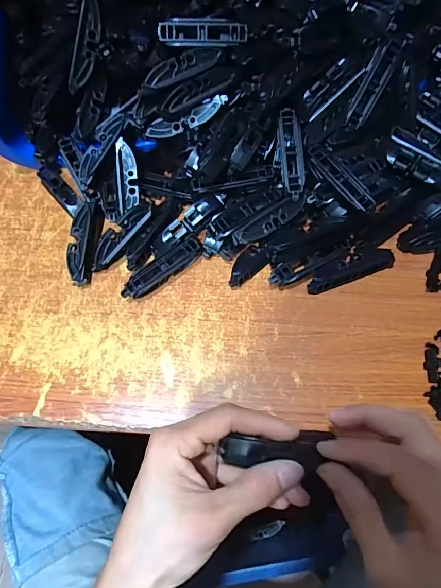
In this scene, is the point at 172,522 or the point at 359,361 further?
the point at 359,361

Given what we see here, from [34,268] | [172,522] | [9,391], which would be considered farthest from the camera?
[34,268]

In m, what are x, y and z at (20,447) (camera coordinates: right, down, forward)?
(-0.252, 0.193, 0.492)

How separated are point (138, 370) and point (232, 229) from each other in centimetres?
14.3

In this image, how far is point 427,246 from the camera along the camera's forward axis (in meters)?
0.354

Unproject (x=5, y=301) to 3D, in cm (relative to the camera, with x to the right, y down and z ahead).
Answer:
(-19.1, 0.7, 34.9)

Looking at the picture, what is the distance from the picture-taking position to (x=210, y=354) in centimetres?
32.8

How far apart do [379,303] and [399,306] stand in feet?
0.052

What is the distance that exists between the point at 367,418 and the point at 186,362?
154 mm

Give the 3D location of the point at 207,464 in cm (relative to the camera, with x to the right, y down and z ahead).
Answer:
(-0.8, 10.2, 23.4)

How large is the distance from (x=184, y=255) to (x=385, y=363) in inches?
7.63

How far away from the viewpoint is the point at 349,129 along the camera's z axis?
1.129ft

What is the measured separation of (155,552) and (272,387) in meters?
0.155

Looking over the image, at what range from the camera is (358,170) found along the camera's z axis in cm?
35.7

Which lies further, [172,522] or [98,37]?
[98,37]

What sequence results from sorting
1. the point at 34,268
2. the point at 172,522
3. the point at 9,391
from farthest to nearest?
the point at 34,268 → the point at 9,391 → the point at 172,522

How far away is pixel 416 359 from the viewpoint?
1.061 feet

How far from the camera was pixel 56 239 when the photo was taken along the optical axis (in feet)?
1.227

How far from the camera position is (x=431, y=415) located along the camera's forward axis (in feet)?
1.004

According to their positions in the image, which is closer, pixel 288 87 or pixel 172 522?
pixel 172 522

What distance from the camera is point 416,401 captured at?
1.017ft

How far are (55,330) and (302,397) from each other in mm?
216

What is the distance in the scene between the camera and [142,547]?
190 mm
